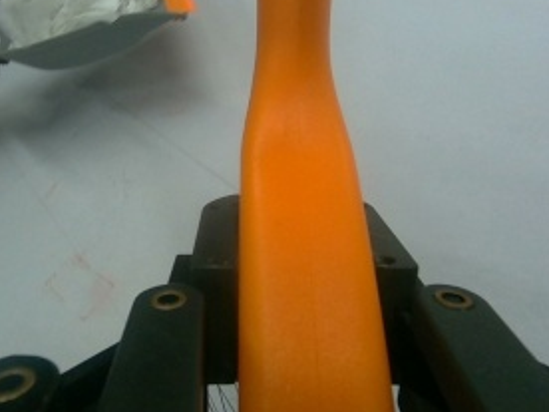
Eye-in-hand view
Query: Tell me the depth offset from the handle at column 303, row 267 to the surface at column 160, row 269.
1) 6.2 inches
2) 13.8 inches
3) 9.2 inches
4) 4.1 inches
Result: 1)
Query: So how far away from us is the surface at column 309, row 287 in this picture?
1) 5.8 inches
2) 1.4 inches
3) 2.9 inches
4) 0.7 inches
Result: 3)
Query: Tell me the distance between the surface at column 408, row 164 and the handle at column 303, row 267.
1) 30.9 inches
2) 14.6 inches
3) 65.3 inches
4) 6.9 inches
Result: 4)
Query: Tell me the distance from the viewpoint to the surface at column 418, row 295.
1) 1.4 inches
2) 3.0 inches
3) 0.6 inches
4) 0.3 inches
Result: 2)
Query: Is the surface at column 408, row 164 nearer to the camera than the surface at column 470, row 317, or the other way round?
1) the surface at column 470, row 317
2) the surface at column 408, row 164
Result: 1)
Query: When you look at this photo, can you tell me which of the two, the surface at column 490, row 311 or the surface at column 231, row 8, is positioned farther away from the camera that took it?
1) the surface at column 231, row 8
2) the surface at column 490, row 311
Result: 1)
